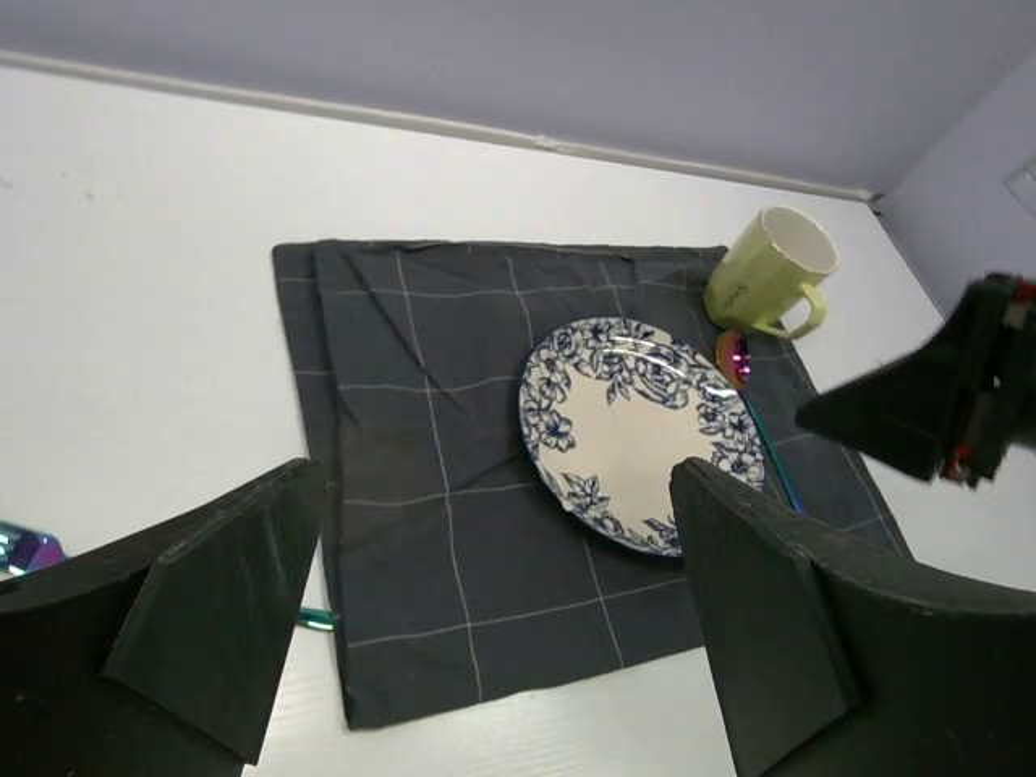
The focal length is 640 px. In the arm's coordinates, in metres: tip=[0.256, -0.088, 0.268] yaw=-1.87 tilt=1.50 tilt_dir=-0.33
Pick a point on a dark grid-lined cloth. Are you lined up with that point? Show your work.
Dark grid-lined cloth: at (473, 591)
Going straight down, the gripper lands at: (361, 678)
Offset right in the image ≈ 0.062 m
Offset up in the image ≈ 0.056 m
Image right, in the arm's axes = (cos(yaw), sin(yaw)) = (cos(-1.87), sin(-1.87)) = (-0.295, -0.956)
Image up, in the arm's axes = (-sin(yaw), cos(yaw)) = (0.956, -0.295)
Move = offset right × image right + offset up × image up = 0.062 × (-0.295, -0.956) + 0.056 × (0.956, -0.295) = (0.035, -0.076) m
Goal = tip + move = (0.256, -0.088) + (0.035, -0.076) = (0.291, -0.164) m
Distance to move = √(0.035² + (-0.076)²) = 0.084 m
Lined up (within 0.02 m)? 0.084 ≥ 0.02, so no
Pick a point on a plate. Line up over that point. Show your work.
Plate: at (620, 400)
Going straight down, the gripper lands at: (361, 678)
Offset right in the image ≈ 0.179 m
Offset up in the image ≈ 0.224 m
Image right, in the arm's axes = (cos(yaw), sin(yaw)) = (cos(-1.87), sin(-1.87)) = (-0.295, -0.956)
Image up, in the arm's axes = (-sin(yaw), cos(yaw)) = (0.956, -0.295)
Move = offset right × image right + offset up × image up = 0.179 × (-0.295, -0.956) + 0.224 × (0.956, -0.295) = (0.161, -0.237) m
Goal = tip + move = (0.256, -0.088) + (0.161, -0.237) = (0.417, -0.325) m
Distance to move = √(0.161² + (-0.237)²) = 0.287 m
Lined up before moving (within 0.02 m)? 0.287 ≥ 0.02, so no
